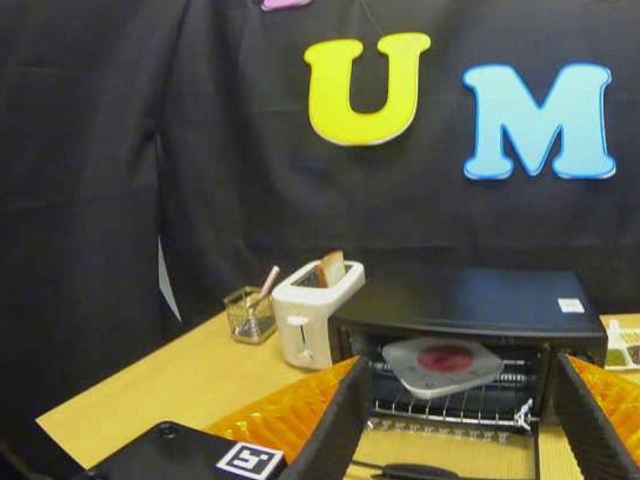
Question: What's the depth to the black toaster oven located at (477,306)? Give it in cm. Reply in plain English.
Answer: The distance from the camera to the black toaster oven located at (477,306) is 42.9 centimetres.

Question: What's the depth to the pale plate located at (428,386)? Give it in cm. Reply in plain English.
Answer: The distance from the camera to the pale plate located at (428,386) is 48.7 centimetres.

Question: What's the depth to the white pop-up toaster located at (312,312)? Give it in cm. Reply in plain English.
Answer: The distance from the camera to the white pop-up toaster located at (312,312) is 59.8 centimetres.

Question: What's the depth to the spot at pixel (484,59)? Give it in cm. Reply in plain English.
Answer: The distance from the camera to the spot at pixel (484,59) is 68.5 centimetres.

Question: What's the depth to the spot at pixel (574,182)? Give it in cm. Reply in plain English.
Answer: The distance from the camera to the spot at pixel (574,182) is 66.2 centimetres.

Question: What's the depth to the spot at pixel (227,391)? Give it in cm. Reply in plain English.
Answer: The distance from the camera to the spot at pixel (227,391) is 58.4 centimetres.

